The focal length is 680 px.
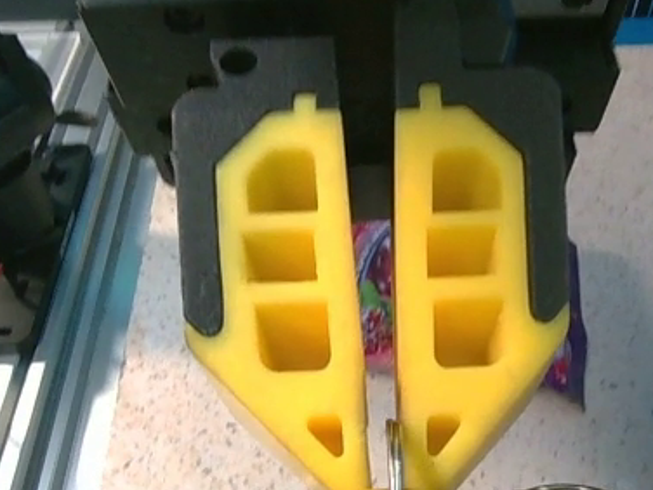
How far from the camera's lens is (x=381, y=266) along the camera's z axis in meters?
0.435

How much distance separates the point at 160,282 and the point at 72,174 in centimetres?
13.2

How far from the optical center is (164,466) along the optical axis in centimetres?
37.3

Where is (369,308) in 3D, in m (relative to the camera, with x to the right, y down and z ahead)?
(0.027, 0.039, 0.420)

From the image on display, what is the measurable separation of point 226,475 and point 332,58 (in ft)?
0.992

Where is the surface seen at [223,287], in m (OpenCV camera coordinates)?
(-0.015, 0.006, 0.102)

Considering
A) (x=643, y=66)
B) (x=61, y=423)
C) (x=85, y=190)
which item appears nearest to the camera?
(x=61, y=423)

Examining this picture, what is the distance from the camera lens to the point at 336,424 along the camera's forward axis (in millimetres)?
98

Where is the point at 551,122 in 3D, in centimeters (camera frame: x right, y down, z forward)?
(3.5, -1.9, 10.4)

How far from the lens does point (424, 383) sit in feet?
0.319

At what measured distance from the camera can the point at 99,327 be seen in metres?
0.452

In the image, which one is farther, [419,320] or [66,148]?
[66,148]

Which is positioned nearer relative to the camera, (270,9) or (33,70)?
(270,9)

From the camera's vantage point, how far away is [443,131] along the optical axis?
0.105 meters

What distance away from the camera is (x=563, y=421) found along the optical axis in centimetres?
37.9

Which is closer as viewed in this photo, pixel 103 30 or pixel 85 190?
pixel 103 30

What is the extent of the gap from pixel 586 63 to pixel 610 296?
34.7 centimetres

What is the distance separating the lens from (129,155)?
1.878 ft

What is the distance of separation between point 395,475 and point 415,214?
0.038 metres

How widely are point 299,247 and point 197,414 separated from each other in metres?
0.313

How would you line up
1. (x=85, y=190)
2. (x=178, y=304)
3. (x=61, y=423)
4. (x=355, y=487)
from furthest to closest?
(x=85, y=190) → (x=178, y=304) → (x=61, y=423) → (x=355, y=487)

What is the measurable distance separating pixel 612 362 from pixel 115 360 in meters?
0.308

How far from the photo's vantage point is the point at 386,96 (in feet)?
0.422
